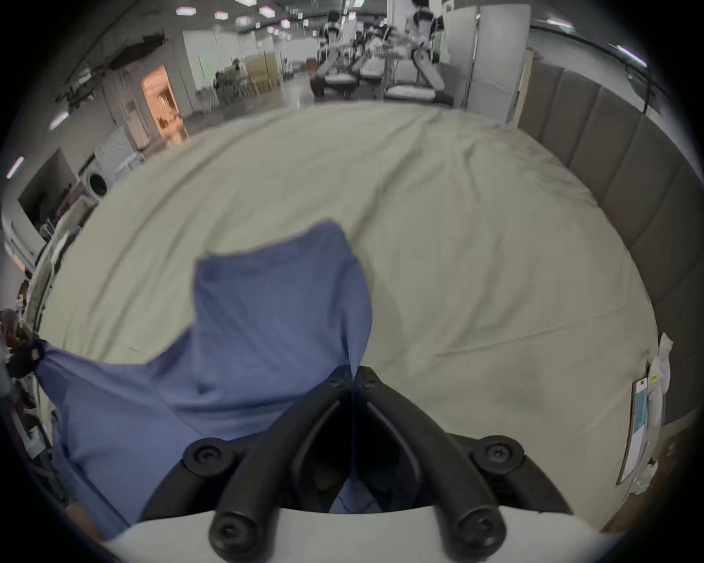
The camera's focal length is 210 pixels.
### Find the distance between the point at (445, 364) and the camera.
Somewhere near 132 mm.

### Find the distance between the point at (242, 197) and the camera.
Somewhere near 238 mm.

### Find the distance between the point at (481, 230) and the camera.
Somewhere near 197 mm.

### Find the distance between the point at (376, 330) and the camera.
Somewhere near 144 mm.

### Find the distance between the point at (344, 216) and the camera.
Somewhere near 207 mm.

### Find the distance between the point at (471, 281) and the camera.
Somewhere near 165 mm.

